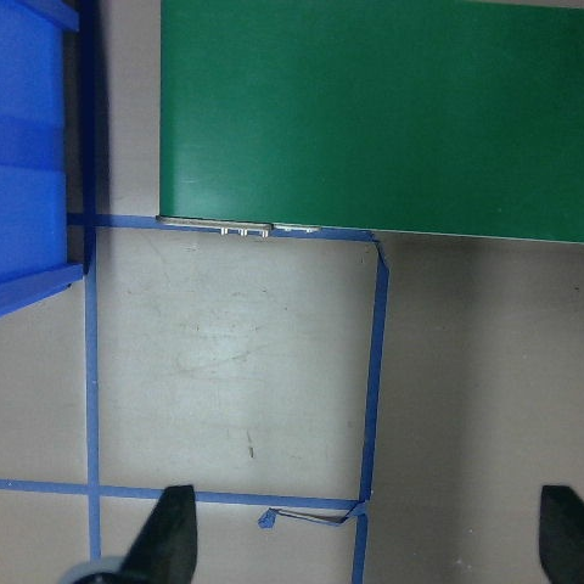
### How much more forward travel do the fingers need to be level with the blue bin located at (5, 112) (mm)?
210 millimetres

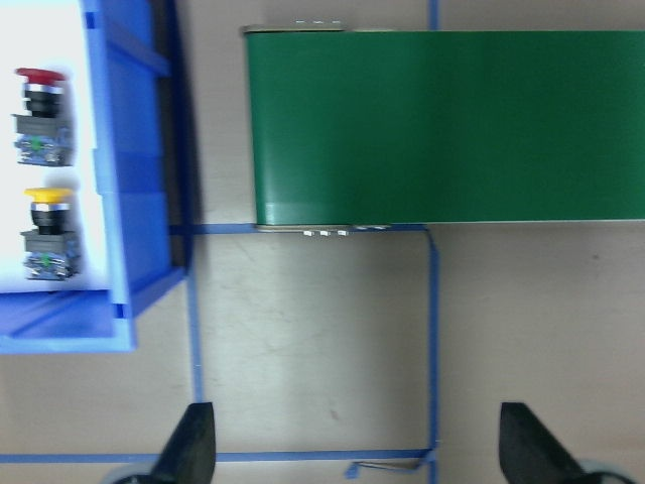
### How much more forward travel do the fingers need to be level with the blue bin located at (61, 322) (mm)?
194 millimetres

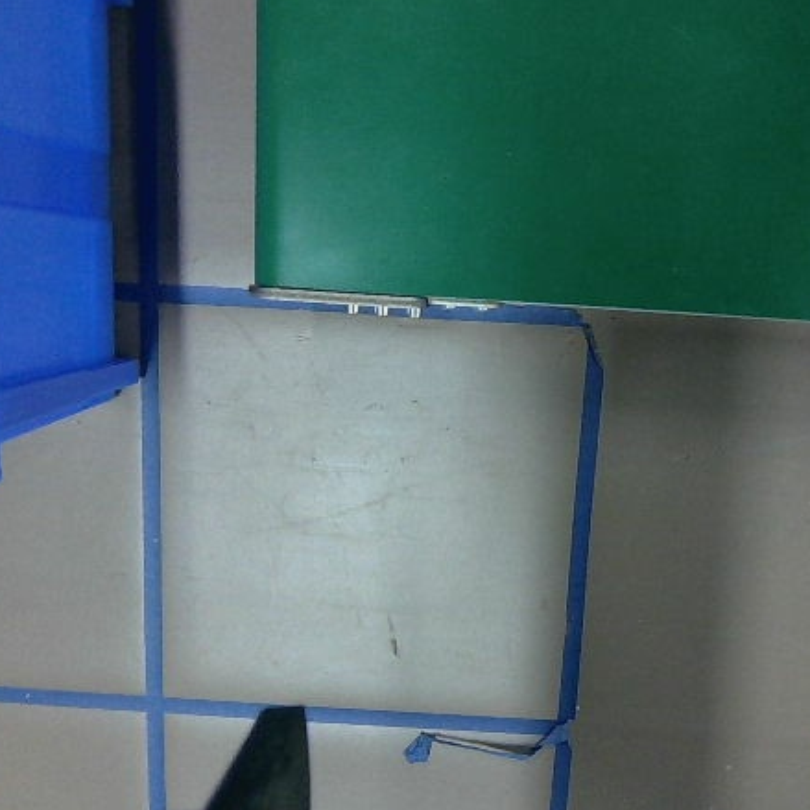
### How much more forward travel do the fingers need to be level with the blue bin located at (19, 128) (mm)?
209 millimetres

